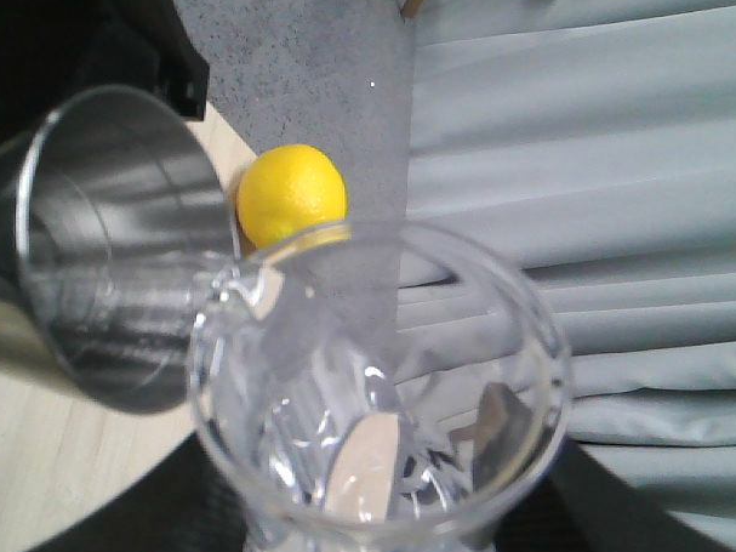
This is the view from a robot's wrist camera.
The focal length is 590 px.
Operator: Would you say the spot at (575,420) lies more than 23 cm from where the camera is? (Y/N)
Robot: Y
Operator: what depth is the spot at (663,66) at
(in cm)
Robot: 69.3
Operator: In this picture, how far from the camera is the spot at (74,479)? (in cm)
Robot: 25.2
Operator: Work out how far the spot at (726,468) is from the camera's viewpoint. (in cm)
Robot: 51.0
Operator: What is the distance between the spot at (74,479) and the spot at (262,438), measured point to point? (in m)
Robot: 0.185
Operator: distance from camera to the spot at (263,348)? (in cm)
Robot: 10.1
